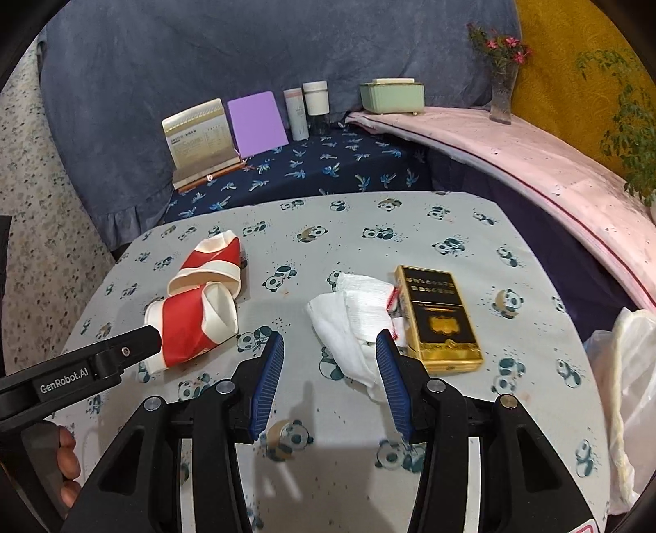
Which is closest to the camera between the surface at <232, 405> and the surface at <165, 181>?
the surface at <232, 405>
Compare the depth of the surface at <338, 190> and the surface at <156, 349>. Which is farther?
the surface at <338, 190>
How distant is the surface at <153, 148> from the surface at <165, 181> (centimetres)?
12.7 cm
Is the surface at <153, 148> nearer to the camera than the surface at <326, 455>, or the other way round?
the surface at <326, 455>
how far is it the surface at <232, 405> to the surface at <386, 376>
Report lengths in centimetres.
5.9 cm
